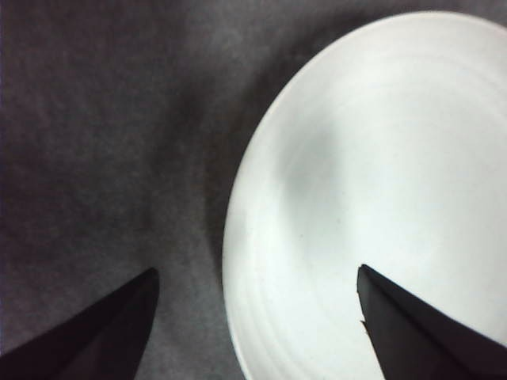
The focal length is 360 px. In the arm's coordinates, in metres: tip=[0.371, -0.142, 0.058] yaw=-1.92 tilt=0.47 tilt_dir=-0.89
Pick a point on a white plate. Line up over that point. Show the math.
White plate: pixel (374, 164)
Where the gripper would land: (249, 267)
Offset right in the picture ~ 0.062 m
Offset up in the picture ~ 0.043 m
Picture right, in the arm's axes = (cos(yaw), sin(yaw)) = (cos(-1.92), sin(-1.92)) = (-0.342, -0.940)
Picture up, in the arm's axes = (-sin(yaw), cos(yaw)) = (0.940, -0.342)
Move = offset right * picture right + offset up * picture up = 0.062 * (-0.342, -0.940) + 0.043 * (0.940, -0.342) = (0.019, -0.073) m
Goal = tip + move = (0.371, -0.142) + (0.019, -0.073) = (0.390, -0.215) m
Length of the move = sqrt(0.019**2 + (-0.073)**2) = 0.075 m
Already lined up (within 0.02 m)? 0.075 >= 0.02, so no
